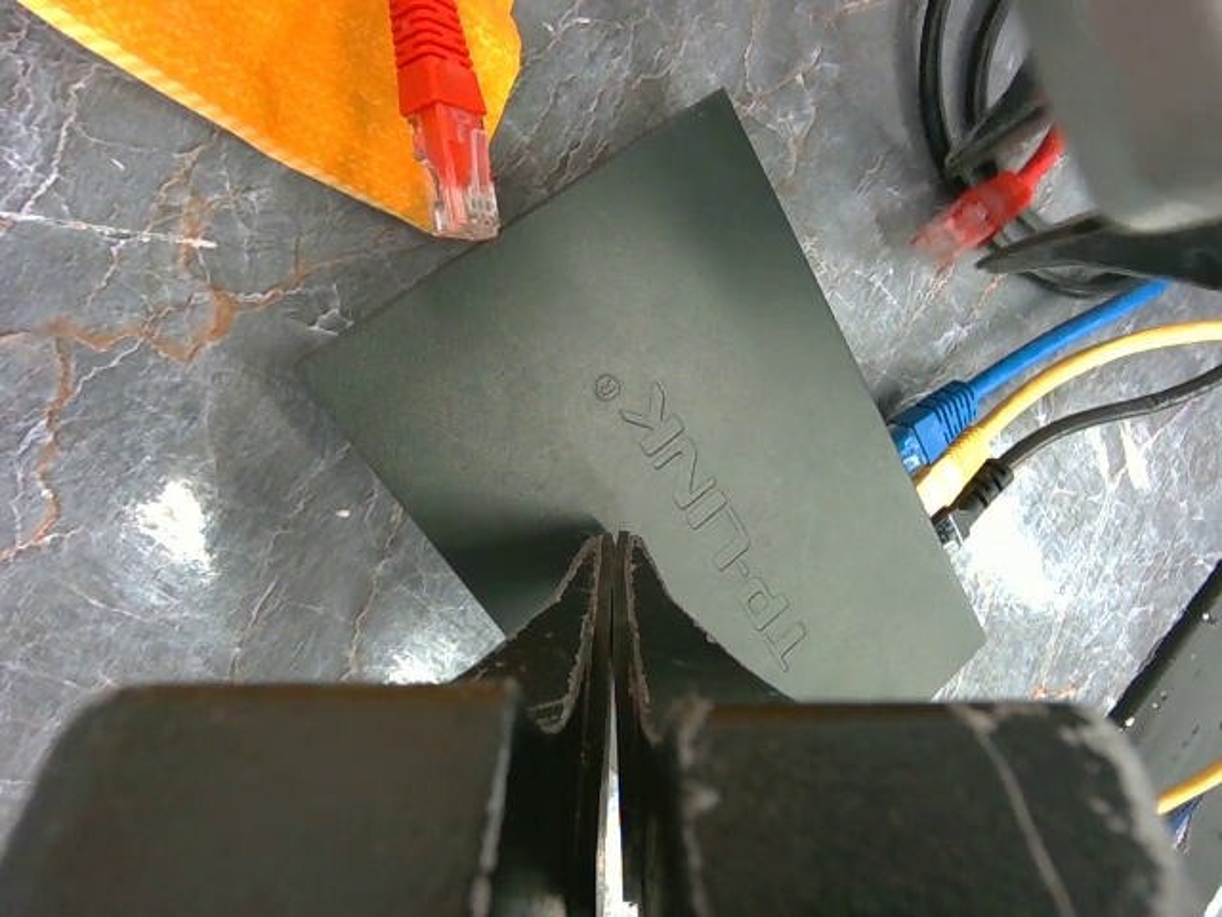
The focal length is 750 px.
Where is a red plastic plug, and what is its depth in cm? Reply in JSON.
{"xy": [443, 109], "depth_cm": 12.7}
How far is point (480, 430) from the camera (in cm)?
14.0
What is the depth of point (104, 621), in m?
0.142
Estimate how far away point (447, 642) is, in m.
0.170
